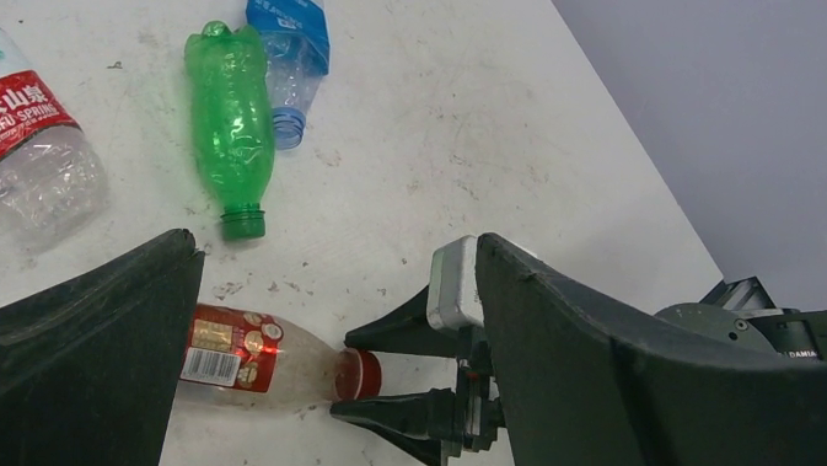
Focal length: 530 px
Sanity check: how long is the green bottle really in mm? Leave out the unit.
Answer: 157
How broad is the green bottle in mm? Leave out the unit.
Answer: 56
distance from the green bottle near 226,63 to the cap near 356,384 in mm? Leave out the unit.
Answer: 242
